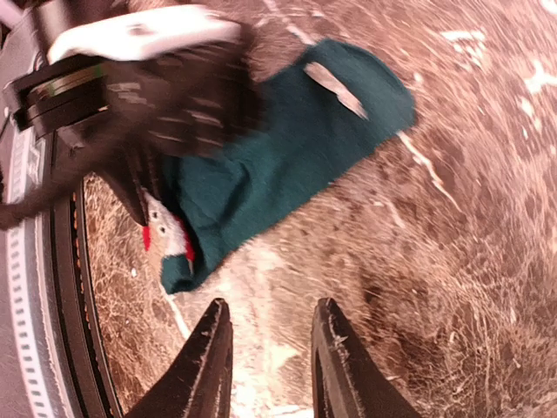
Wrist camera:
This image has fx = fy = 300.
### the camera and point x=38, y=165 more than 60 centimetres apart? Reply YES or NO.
NO.

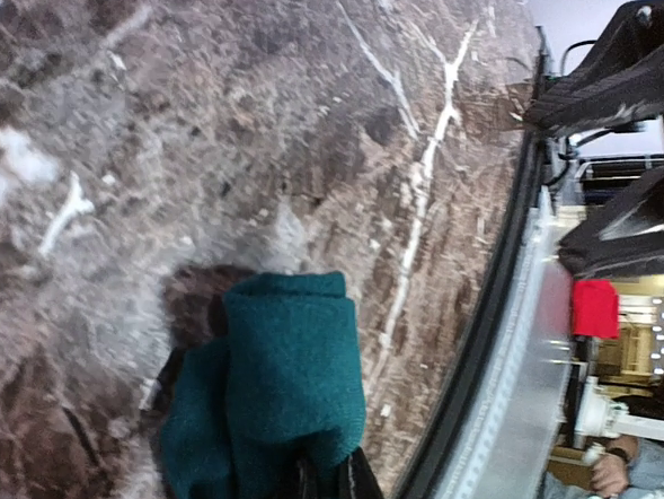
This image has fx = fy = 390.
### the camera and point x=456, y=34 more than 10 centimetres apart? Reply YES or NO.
YES.

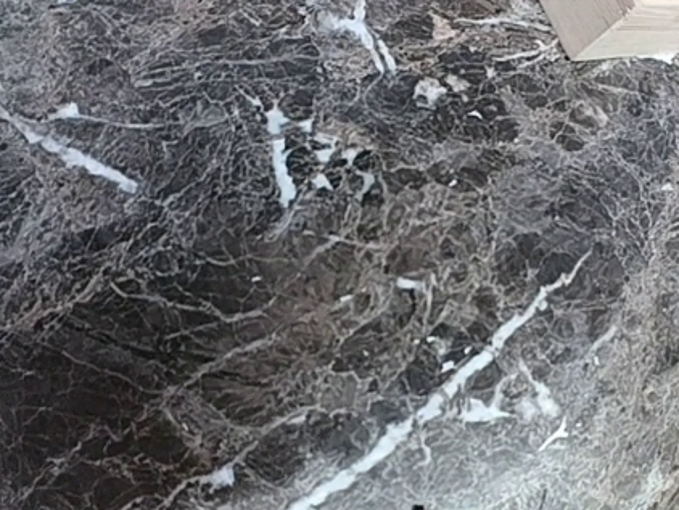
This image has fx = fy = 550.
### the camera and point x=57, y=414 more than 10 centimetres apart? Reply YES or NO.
YES.

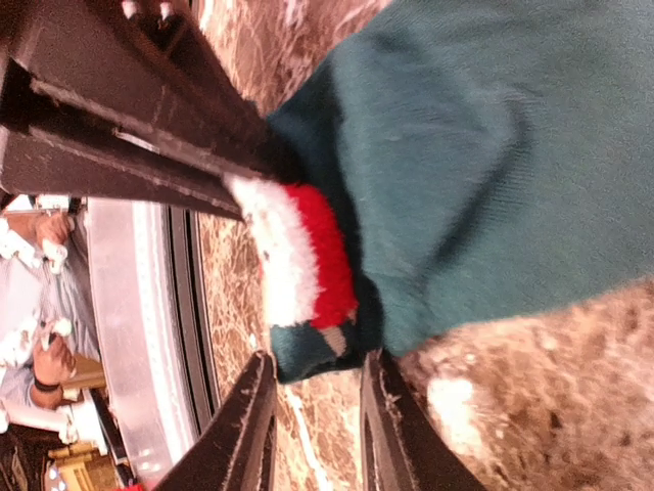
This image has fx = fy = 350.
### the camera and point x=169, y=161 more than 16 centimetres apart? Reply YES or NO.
NO.

